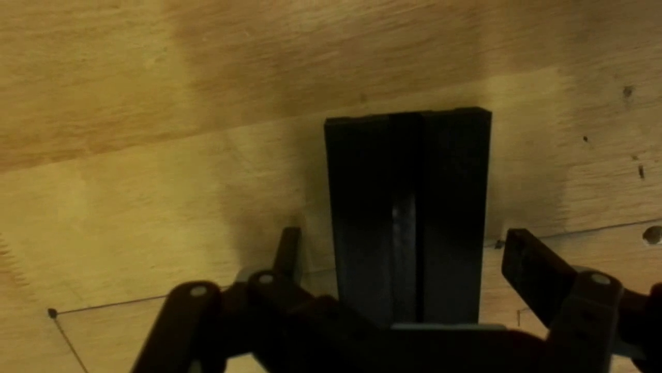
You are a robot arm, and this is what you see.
The camera depth at the spot at pixel (x=445, y=323) is 173 millimetres.
The vector from the spot at pixel (x=445, y=323) to the spot at pixel (x=27, y=356) has a length of 227 millimetres.
The spot at pixel (x=351, y=290) is at a depth of 167 millimetres.
The picture puts the spot at pixel (x=611, y=16) at a depth of 142 millimetres.
Subtracting the depth of the spot at pixel (x=340, y=310) from that of the spot at pixel (x=27, y=356) gives 120 millimetres.
The range from the camera to the spot at pixel (x=212, y=276) is 188 millimetres.
The spot at pixel (x=65, y=75) has a depth from the camera of 156 millimetres.
